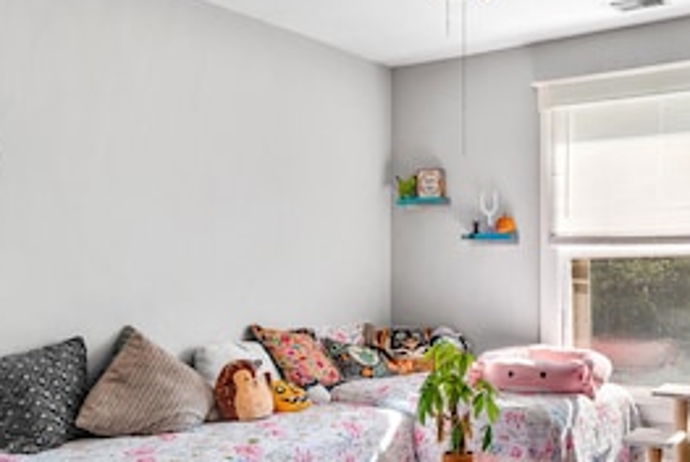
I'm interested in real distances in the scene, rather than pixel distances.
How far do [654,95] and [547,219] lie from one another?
3.24 ft

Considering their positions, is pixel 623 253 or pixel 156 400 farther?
pixel 623 253

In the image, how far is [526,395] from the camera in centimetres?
414

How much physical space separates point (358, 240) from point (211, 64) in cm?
151

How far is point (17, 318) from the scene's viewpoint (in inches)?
145

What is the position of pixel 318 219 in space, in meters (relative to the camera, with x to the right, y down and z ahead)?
(-0.13, -0.06, 5.10)

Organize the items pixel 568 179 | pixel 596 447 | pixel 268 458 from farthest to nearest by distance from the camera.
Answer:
pixel 568 179, pixel 596 447, pixel 268 458

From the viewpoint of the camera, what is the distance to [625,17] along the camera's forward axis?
4.32 m

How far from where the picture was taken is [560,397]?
13.2ft

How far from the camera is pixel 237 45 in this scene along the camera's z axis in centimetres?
464

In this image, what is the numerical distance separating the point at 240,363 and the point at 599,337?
7.01 feet

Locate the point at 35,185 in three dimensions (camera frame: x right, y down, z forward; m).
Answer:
(-1.28, -0.18, 3.78)

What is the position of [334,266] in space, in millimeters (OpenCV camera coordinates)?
(-32, 237, 5184)

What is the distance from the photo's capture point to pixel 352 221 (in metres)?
5.34

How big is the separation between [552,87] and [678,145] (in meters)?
0.90

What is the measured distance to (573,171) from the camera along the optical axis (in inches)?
186

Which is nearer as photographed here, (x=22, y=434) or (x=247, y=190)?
(x=22, y=434)

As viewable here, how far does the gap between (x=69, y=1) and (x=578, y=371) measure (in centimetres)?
301

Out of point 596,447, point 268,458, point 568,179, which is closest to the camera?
point 268,458

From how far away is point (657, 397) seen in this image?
4.20m

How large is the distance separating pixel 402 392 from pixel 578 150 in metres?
1.82

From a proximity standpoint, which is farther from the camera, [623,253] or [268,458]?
[623,253]

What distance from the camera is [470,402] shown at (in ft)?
8.64
